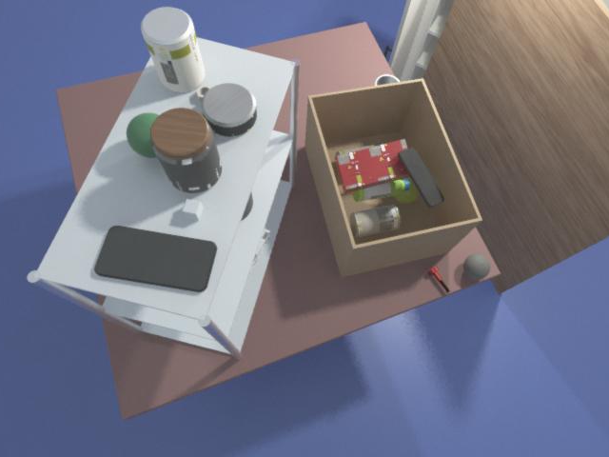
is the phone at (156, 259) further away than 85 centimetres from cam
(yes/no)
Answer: No
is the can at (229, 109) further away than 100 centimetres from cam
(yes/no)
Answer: No
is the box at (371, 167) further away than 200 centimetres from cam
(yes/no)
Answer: No
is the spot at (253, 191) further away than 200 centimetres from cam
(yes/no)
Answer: No
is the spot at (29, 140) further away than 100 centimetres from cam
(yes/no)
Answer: Yes
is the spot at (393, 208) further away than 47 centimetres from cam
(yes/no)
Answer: Yes
